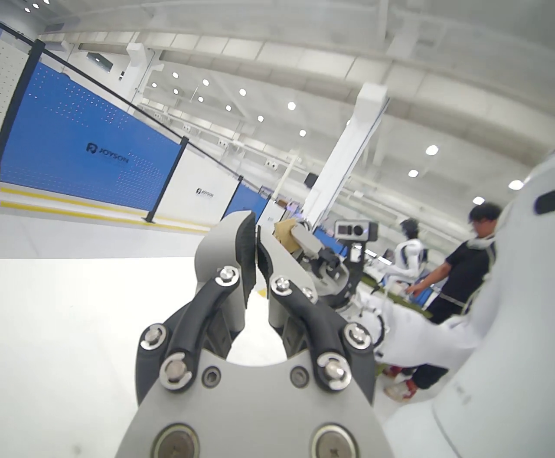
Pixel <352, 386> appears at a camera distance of 6.4cm.
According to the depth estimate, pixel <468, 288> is 148.0cm from the camera.
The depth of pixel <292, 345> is 9.9cm.
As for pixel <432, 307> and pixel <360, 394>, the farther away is pixel <432, 307>.
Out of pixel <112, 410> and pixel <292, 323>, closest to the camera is pixel <292, 323>.
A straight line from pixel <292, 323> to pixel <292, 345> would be 1.4cm long.
